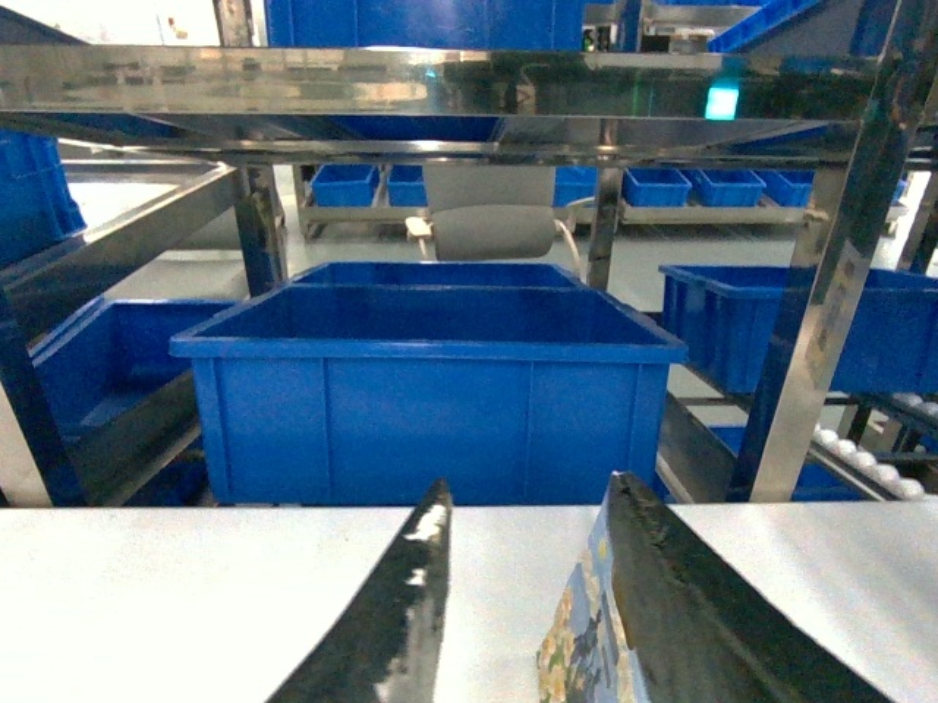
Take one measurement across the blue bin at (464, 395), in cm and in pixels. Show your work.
Real size: about 42.6 cm
Opposite edges: (198, 395), (663, 395)
Size in pixels = 663 - 198 = 465 px
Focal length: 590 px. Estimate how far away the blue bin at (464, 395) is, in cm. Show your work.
Distance = focal length * real size / size in pixels = 590 * 42.6 / 465 = 54.1 cm
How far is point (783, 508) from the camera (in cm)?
50.3
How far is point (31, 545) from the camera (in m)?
0.46
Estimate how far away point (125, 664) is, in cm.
37.5
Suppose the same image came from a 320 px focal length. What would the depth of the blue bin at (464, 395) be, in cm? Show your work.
Distance = focal length * real size / size in pixels = 320 * 42.6 / 465 = 29.3 cm
